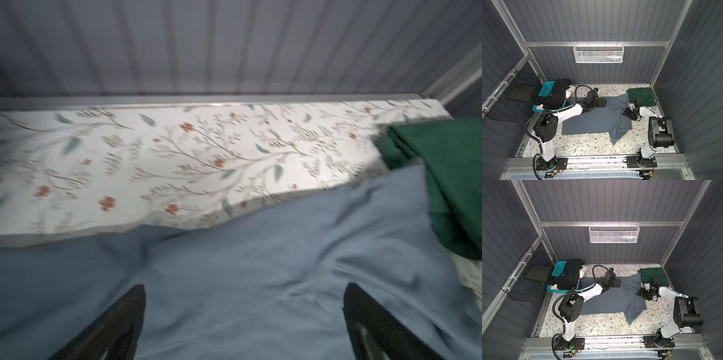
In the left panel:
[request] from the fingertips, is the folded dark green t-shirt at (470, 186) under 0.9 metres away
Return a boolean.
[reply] true
